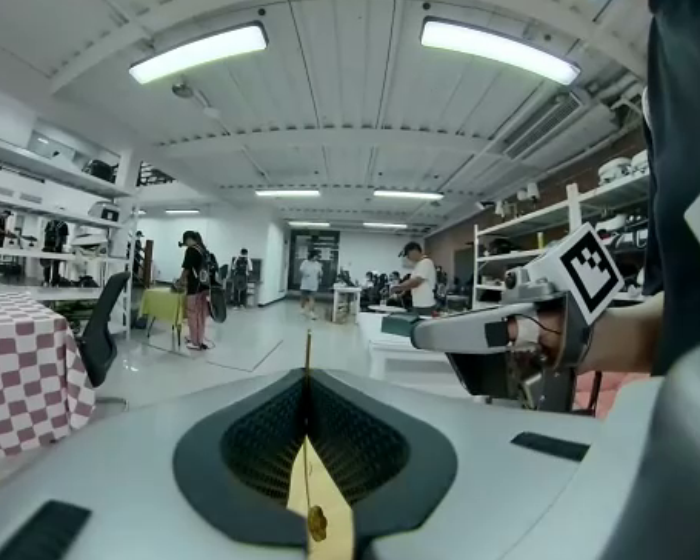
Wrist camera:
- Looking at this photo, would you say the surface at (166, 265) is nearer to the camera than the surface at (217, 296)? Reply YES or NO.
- NO
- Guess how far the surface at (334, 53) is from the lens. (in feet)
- 5 ft
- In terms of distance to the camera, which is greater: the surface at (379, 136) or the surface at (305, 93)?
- the surface at (379, 136)
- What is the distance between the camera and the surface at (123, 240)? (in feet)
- 7 ft
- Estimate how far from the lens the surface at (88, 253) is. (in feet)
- 5 ft
